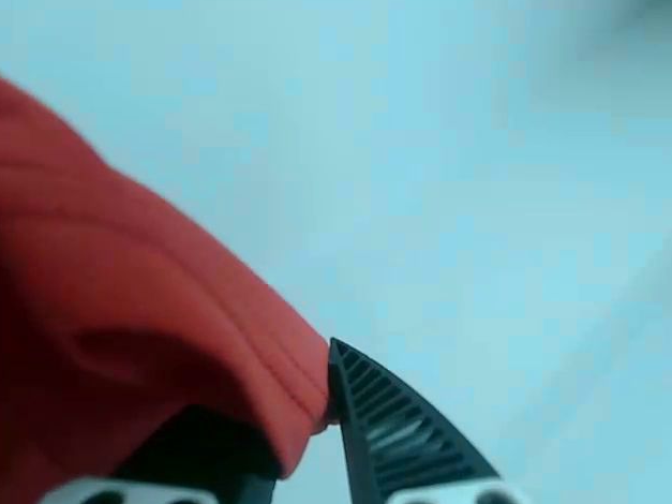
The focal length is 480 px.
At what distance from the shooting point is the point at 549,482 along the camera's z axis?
1.763 feet

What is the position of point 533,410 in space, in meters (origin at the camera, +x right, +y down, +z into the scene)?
(0.228, 0.183, 0.556)

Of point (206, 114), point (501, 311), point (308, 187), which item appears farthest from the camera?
point (501, 311)

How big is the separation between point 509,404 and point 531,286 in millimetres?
140

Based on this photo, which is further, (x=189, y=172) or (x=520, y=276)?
(x=520, y=276)

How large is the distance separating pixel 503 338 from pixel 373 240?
0.197 metres

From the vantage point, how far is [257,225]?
1.488ft

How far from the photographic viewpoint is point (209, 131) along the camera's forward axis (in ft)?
1.335

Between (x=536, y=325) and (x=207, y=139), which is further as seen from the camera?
(x=536, y=325)

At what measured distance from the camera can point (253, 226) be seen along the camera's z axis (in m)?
0.452

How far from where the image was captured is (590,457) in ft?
1.788

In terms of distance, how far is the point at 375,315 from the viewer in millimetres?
524

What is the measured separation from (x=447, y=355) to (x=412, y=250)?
4.96 inches

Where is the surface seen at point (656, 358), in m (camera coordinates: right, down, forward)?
(0.387, 0.129, 0.578)

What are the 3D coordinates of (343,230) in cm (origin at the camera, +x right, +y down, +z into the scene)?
(0.8, -2.3, 50.4)

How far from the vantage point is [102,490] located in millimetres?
71

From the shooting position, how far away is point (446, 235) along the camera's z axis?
0.554 metres

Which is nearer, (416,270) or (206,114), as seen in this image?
(206,114)

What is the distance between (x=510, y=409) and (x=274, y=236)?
33.6 cm

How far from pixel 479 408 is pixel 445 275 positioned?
0.155 metres

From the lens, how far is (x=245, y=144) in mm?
426

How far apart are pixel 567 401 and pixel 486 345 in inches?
4.61

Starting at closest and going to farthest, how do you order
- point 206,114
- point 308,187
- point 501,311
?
point 206,114, point 308,187, point 501,311
